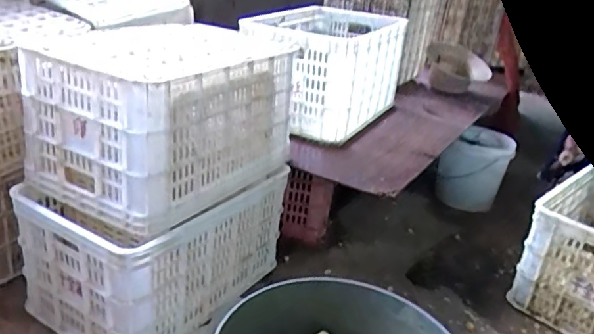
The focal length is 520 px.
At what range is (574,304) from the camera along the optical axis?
49.46 inches

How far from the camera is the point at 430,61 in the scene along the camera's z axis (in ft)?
7.276

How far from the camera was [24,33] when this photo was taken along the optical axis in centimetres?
111.7

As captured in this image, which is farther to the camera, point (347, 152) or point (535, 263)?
point (347, 152)

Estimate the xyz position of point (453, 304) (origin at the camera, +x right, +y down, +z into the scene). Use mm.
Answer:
(404, 357, 1343)

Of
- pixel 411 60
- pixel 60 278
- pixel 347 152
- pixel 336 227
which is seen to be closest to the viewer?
pixel 60 278

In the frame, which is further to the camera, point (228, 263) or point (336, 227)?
point (336, 227)

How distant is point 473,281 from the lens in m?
1.577

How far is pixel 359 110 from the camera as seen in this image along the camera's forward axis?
1513 millimetres

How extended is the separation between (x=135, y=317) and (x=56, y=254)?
0.214 metres

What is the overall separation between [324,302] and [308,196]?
786 mm

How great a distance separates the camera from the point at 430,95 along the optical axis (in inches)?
84.06

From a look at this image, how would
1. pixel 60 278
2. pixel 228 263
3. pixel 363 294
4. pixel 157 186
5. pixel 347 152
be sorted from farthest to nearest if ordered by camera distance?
pixel 347 152
pixel 228 263
pixel 60 278
pixel 157 186
pixel 363 294

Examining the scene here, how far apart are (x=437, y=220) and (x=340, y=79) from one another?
0.780m

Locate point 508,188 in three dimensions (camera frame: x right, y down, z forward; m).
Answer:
(0.838, 0.084, 2.050)

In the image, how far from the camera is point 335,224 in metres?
1.819

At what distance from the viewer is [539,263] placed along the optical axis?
4.234 ft

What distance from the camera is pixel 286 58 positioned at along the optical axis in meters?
1.188

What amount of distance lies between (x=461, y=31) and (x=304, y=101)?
144.6 cm

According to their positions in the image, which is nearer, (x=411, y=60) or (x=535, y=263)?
(x=535, y=263)

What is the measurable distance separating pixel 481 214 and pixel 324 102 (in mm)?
832

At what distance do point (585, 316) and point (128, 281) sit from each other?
1.056m

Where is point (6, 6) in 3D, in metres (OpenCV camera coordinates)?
(-0.709, -0.392, 1.263)
